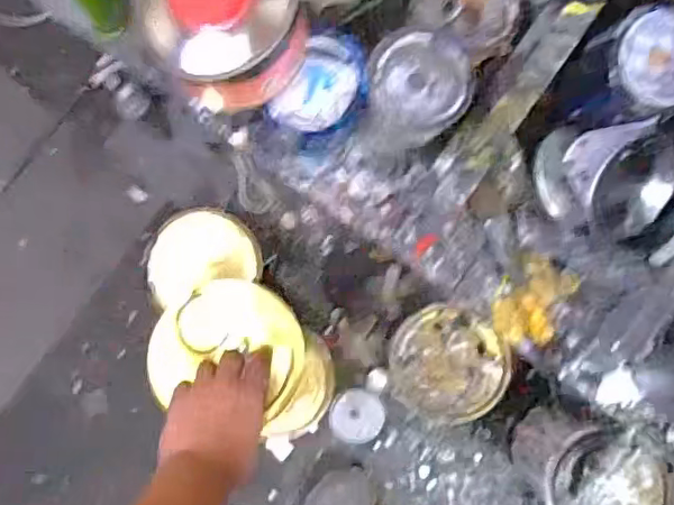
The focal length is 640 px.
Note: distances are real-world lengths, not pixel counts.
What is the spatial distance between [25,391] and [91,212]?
33.8 centimetres

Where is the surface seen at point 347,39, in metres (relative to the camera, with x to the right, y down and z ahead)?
(0.006, -0.146, 0.443)

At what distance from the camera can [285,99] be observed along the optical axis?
44.7 cm

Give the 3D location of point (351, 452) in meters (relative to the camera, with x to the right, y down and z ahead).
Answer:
(0.022, 0.342, 1.082)

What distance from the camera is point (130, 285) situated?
1.09 metres

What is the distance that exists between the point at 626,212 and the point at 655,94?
12.2 cm

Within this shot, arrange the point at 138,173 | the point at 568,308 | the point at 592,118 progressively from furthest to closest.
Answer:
the point at 138,173, the point at 568,308, the point at 592,118

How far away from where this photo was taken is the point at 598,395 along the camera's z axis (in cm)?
56.4

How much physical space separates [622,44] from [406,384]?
0.56m

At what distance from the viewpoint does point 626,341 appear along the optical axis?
19.45 inches

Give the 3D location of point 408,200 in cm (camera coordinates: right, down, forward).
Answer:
(5.9, -4.4, 54.4)

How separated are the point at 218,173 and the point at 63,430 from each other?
524 millimetres

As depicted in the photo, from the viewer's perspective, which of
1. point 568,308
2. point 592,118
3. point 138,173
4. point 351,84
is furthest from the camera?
point 138,173

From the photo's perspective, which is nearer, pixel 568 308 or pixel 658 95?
pixel 658 95

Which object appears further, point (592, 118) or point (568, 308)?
point (568, 308)

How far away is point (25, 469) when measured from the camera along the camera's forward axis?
106.4 cm

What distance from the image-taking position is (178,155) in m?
1.02

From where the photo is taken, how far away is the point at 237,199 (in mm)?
1088

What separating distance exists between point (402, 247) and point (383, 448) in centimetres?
65.0

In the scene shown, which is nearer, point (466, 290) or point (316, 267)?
point (466, 290)

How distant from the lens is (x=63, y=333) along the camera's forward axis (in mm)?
1102

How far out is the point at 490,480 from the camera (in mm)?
1090

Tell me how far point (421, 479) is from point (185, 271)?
0.58 m
